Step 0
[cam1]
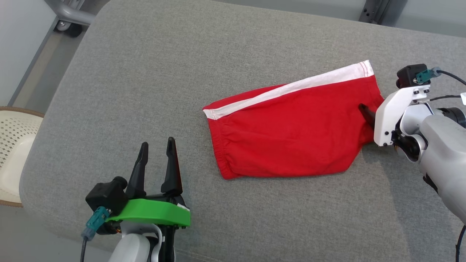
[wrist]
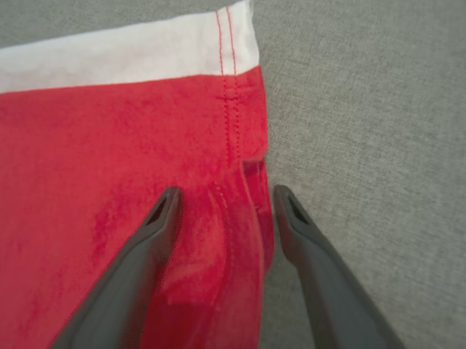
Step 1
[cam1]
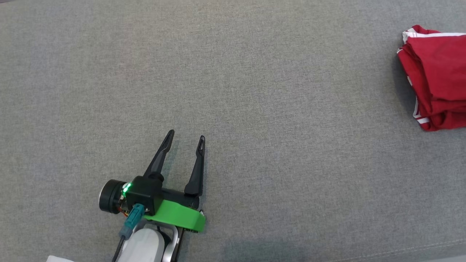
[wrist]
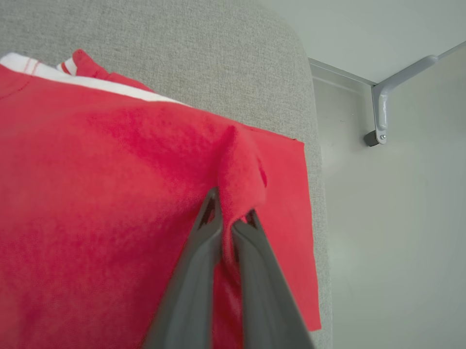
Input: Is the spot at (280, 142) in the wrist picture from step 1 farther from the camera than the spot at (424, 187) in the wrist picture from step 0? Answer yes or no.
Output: Yes
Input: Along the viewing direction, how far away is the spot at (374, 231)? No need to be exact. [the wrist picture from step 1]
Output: Roughly 29 in
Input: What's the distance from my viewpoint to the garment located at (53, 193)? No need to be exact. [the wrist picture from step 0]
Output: Roughly 4 in
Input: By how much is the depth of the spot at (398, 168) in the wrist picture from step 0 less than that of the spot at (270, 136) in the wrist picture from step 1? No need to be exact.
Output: 4 in
